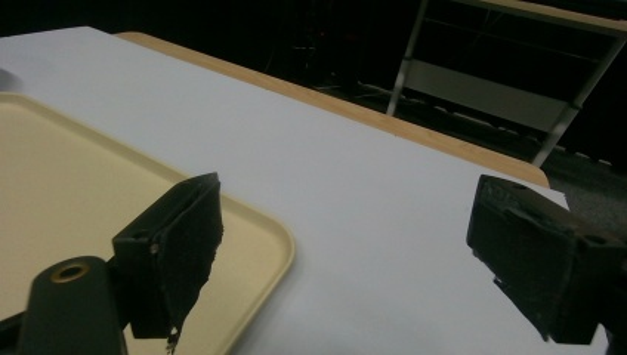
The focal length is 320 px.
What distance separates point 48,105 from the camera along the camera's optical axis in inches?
13.17

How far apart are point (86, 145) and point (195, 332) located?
0.228 m

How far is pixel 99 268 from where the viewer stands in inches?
2.38

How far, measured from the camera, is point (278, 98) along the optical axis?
1.506ft

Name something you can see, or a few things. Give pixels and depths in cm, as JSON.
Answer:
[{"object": "tray", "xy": [87, 185], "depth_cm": 26.8}]

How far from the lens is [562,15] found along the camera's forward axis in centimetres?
101.1

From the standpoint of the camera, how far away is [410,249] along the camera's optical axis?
0.266 m

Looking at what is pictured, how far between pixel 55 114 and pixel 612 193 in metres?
2.133

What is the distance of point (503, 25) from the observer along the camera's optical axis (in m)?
1.507

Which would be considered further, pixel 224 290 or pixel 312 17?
pixel 312 17

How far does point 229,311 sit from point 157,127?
9.48 inches

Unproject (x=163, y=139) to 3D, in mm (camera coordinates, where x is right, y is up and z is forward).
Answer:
(-159, 40, 341)

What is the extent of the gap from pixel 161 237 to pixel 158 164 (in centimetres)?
24.9

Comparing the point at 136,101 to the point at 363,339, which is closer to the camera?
the point at 363,339

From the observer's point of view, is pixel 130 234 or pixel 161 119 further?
pixel 161 119

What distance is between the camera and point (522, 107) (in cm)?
125.8

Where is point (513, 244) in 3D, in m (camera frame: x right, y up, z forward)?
(0.049, -0.016, 0.078)

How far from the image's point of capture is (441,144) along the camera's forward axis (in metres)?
0.463
